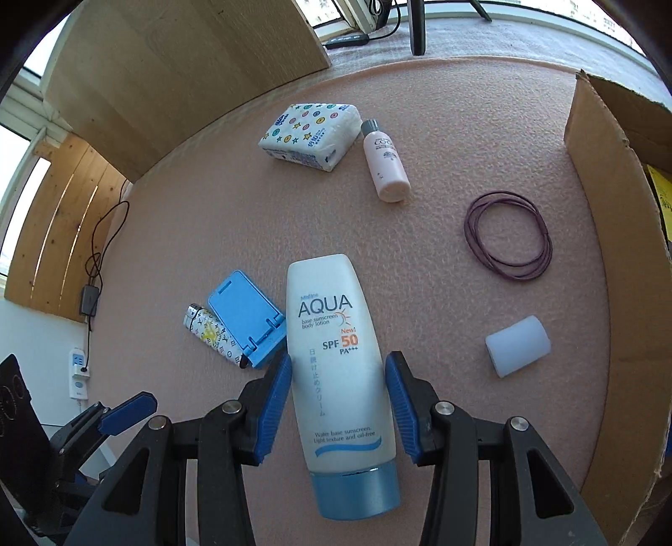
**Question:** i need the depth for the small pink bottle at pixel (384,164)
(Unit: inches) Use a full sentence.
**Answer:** From where the picture was taken, the small pink bottle at pixel (384,164) is about 5.3 in away.

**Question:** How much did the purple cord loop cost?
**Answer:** Can't tell from the photo

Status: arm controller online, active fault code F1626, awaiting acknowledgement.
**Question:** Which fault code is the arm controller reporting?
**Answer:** F1626

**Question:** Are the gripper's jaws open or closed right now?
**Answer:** The gripper is open, with its jaws on either side of an object.

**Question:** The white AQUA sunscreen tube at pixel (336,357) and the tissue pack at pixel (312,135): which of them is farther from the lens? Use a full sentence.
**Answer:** In this photo, of the white AQUA sunscreen tube at pixel (336,357) and the tissue pack at pixel (312,135), the more distant one is the tissue pack.

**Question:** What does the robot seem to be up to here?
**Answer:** Picking up a sunscreen tube

